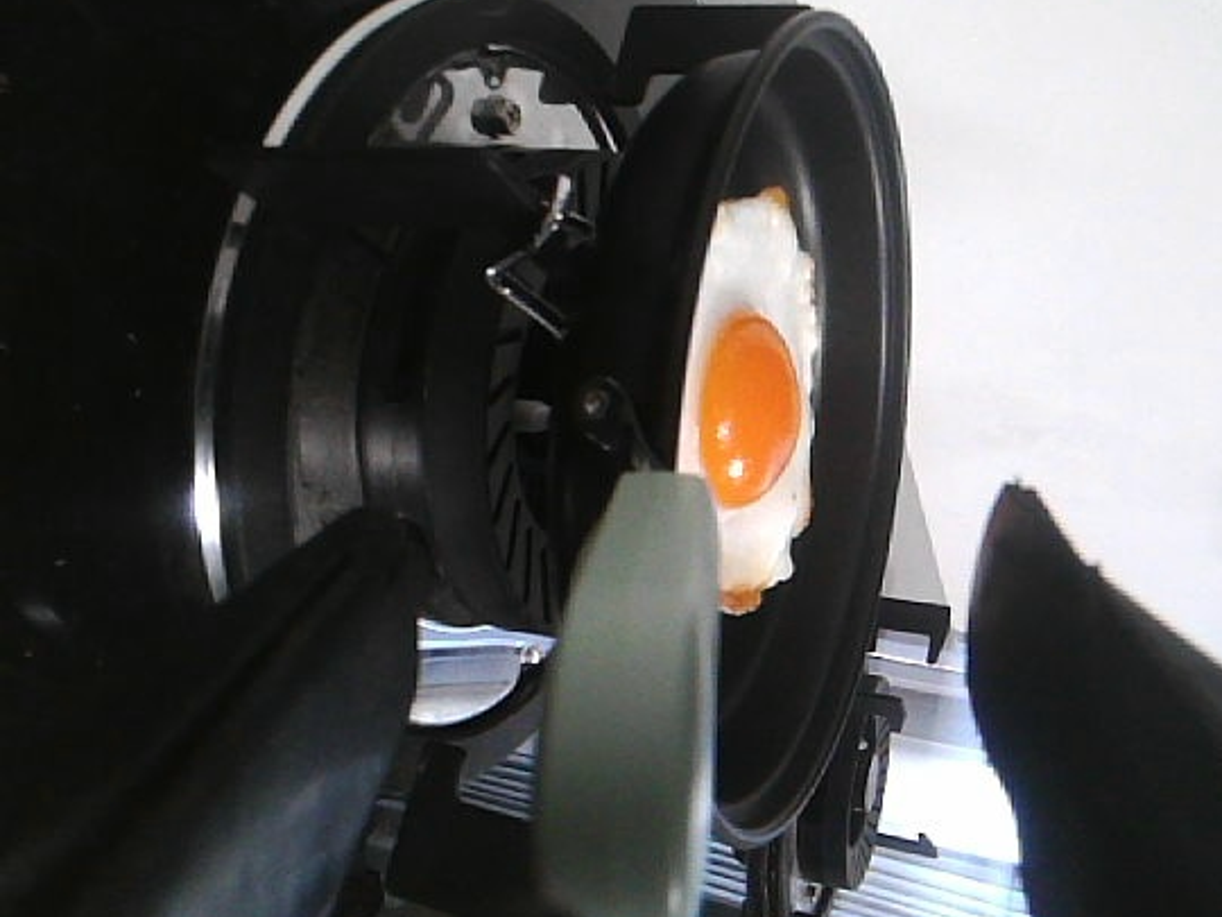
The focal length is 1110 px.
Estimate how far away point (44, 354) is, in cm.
15.9
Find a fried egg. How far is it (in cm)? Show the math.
Pixel: (747, 415)
Edge pixels: (737, 612), (759, 196)
Apparent span = sqrt((759 - 737)**2 + (612 - 196)**2) = 417 px
True span ~ 9.0 cm
Depth = focal length * true span / apparent span = 1110 * 9.0 / 417 = 24.0 cm
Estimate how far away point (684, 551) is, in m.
0.11
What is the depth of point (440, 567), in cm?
21.7
